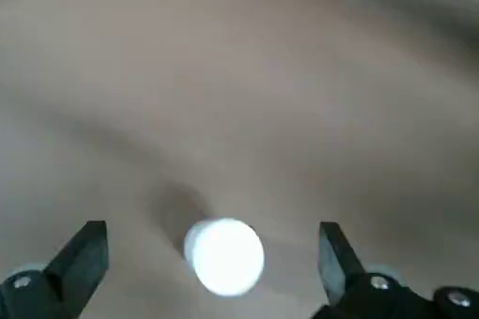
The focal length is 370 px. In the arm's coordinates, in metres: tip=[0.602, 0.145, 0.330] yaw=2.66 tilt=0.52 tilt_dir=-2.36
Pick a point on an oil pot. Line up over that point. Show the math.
Oil pot: pixel (227, 257)
Where the gripper would land: (194, 238)
Gap right in the picture ≈ 0.026 m
Gap up in the picture ≈ -0.015 m
Picture right, in the arm's axes = (cos(yaw), sin(yaw)) = (cos(2.66), sin(2.66)) = (-0.886, 0.463)
Picture up, in the arm's axes = (-sin(yaw), cos(yaw)) = (-0.463, -0.886)
Move = gap right · picture right + gap up · picture up = 0.026 · (-0.886, 0.463) + (-0.015) · (-0.463, -0.886) = (-0.016, 0.025) m
Goal = tip + move = (0.602, 0.145) + (-0.016, 0.025) = (0.586, 0.170) m
Distance to move = √((-0.016)² + 0.025²) = 0.030 m
Lined up before moving (within 0.02 m)? 0.030 ≥ 0.02, so no
